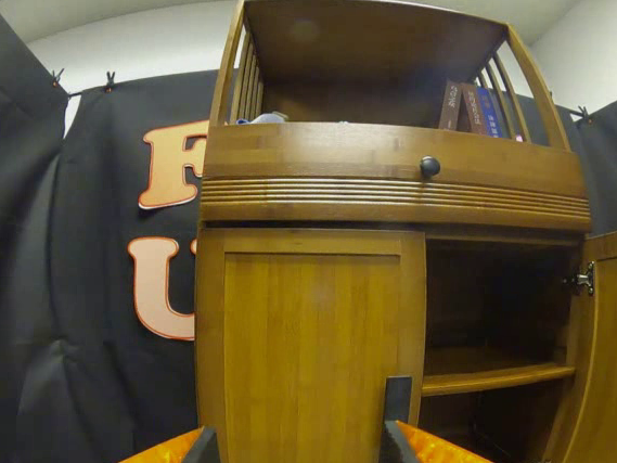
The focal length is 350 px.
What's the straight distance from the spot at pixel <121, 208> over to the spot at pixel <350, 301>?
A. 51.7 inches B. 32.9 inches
B. 32.9 inches
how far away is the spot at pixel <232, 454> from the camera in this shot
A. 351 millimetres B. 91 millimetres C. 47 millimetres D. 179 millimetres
A. 351 millimetres
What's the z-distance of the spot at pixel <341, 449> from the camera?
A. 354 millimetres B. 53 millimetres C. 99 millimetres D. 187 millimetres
A. 354 millimetres
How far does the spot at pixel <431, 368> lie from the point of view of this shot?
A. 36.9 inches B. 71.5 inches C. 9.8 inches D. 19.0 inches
D. 19.0 inches
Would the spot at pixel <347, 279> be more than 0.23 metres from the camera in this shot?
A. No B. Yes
B. Yes
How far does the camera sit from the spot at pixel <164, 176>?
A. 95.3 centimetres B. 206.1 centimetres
A. 95.3 centimetres
